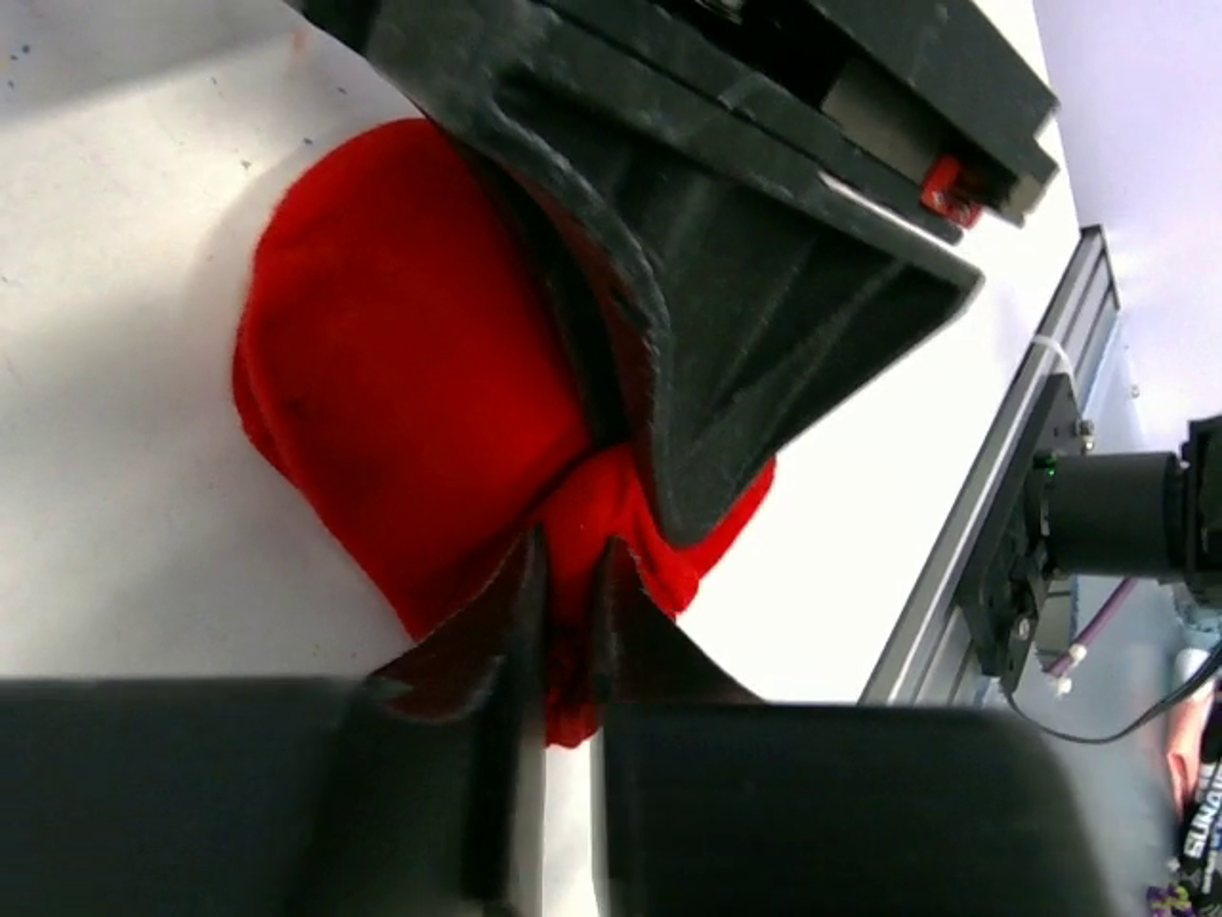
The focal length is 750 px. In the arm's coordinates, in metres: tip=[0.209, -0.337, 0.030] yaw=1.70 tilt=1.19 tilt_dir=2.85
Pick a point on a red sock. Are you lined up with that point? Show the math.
Red sock: pixel (405, 386)
Spot straight below the gripper: (513, 552)
Gap right in the image ≈ -0.035 m
Gap up in the image ≈ 0.030 m
Image right, in the arm's axes = (cos(yaw), sin(yaw)) = (cos(1.70), sin(1.70)) = (-0.129, 0.992)
Image up, in the arm's axes = (-sin(yaw), cos(yaw)) = (-0.992, -0.129)
Move = gap right * image right + gap up * image up = -0.035 * (-0.129, 0.992) + 0.030 * (-0.992, -0.129) = (-0.025, -0.039) m
Target = tip + move = (0.209, -0.337) + (-0.025, -0.039) = (0.184, -0.376) m
Distance to move = sqrt((-0.025)^2 + (-0.039)^2) = 0.046 m
Lined up (within 0.02 m)? 0.046 >= 0.02, so no
